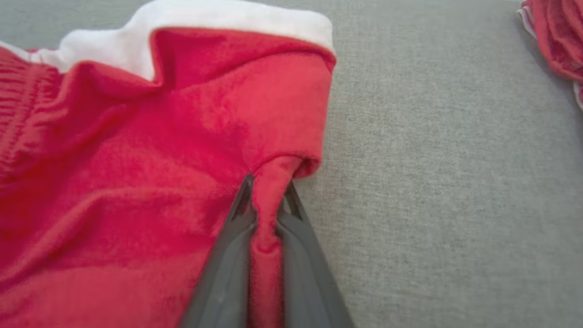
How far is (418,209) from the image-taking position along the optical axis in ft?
0.388

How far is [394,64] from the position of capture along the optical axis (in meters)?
0.174

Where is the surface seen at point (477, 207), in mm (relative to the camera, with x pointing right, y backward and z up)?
(82, -120, -19)

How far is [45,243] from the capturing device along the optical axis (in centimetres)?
10.0

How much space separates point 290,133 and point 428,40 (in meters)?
0.151

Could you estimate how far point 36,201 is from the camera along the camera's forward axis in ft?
0.366

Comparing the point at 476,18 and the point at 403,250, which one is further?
the point at 476,18

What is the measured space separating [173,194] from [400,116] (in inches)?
4.77

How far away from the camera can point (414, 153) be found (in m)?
0.134

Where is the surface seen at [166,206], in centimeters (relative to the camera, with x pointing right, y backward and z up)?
(-5.4, -11.2, -1.8)

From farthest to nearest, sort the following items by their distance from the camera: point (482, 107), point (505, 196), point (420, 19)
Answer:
point (420, 19) → point (482, 107) → point (505, 196)

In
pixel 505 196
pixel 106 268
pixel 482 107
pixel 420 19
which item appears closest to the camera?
pixel 106 268

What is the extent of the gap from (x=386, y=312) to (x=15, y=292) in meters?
0.142

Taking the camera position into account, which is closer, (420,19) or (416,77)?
(416,77)

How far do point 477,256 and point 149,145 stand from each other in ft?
0.504

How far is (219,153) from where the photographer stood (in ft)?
0.406

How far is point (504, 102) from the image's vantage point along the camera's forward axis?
15.7cm

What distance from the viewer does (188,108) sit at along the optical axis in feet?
0.411

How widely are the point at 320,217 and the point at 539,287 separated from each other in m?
0.089

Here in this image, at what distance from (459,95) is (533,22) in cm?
10.9

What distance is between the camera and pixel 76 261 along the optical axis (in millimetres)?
102

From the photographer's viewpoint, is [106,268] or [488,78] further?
[488,78]

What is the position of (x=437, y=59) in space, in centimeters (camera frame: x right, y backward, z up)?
(9.4, -17.8, 6.7)
